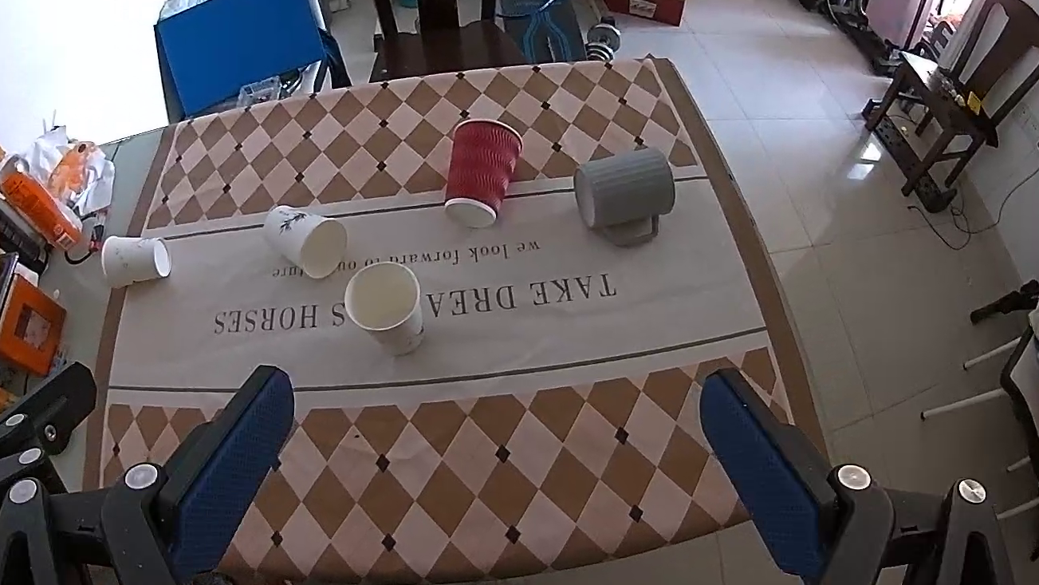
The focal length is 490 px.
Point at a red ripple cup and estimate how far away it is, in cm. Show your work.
Pixel: (483, 147)
Opposite edges: (476, 228), (489, 120)
Apparent span = sqrt((489 - 476)^2 + (228 - 120)^2) = 109 px
Real span: about 13.5 cm
Distance from the camera = focal length * real span / apparent span = 490 * 13.5 / 109 = 60.7 cm
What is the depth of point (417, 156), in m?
0.689
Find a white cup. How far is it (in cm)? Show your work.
Pixel: (381, 298)
Opposite edges: (347, 313), (421, 305)
Apparent span = sqrt((421 - 347)^2 + (313 - 305)^2) = 74 px
Real span: about 7.6 cm
Distance from the camera = focal length * real span / apparent span = 490 * 7.6 / 74 = 50.3 cm
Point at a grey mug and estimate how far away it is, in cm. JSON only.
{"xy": [620, 194], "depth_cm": 55.6}
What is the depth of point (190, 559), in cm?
6.1
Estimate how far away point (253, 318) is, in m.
0.555
